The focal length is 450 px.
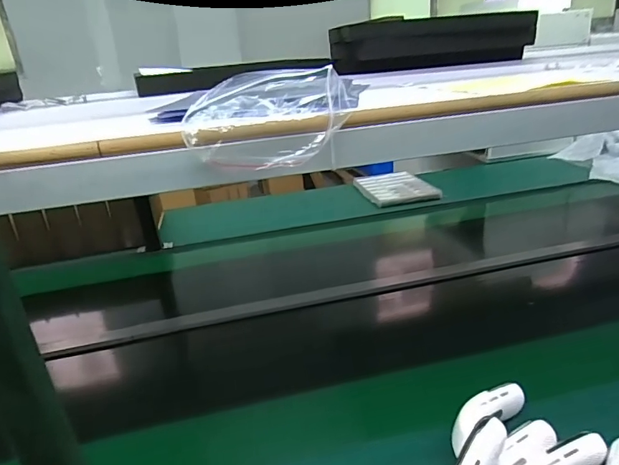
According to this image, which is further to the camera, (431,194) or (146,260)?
(431,194)

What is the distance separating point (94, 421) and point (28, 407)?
2.846ft

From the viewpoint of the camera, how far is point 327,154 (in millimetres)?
462

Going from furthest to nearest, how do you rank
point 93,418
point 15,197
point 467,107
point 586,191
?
1. point 586,191
2. point 93,418
3. point 467,107
4. point 15,197

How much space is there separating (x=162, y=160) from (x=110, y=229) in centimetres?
107.1

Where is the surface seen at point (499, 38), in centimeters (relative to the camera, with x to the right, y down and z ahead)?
(44.1, -44.8, 104.0)

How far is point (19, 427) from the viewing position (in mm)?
459

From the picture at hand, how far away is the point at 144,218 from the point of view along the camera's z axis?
134.3 cm

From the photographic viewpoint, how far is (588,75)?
658 millimetres

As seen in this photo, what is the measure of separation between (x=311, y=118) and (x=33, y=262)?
1.25 metres

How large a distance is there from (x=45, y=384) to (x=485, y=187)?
1923 millimetres

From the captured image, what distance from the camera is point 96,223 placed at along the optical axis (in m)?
1.40

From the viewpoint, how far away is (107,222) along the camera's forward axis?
1.39 metres

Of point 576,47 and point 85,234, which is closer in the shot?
point 85,234

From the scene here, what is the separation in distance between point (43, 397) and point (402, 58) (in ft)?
3.07

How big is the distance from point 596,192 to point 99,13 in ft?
5.86

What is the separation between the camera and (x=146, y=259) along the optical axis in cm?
140.5

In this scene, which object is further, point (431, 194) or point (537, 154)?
point (537, 154)

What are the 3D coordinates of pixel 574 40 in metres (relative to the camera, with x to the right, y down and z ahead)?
(1.085, -0.787, 1.833)

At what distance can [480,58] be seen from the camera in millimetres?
1106

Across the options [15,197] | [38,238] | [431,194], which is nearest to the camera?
[15,197]

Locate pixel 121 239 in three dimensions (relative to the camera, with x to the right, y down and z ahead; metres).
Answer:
(-0.585, 0.022, 1.411)

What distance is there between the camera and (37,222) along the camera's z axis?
131.5 cm
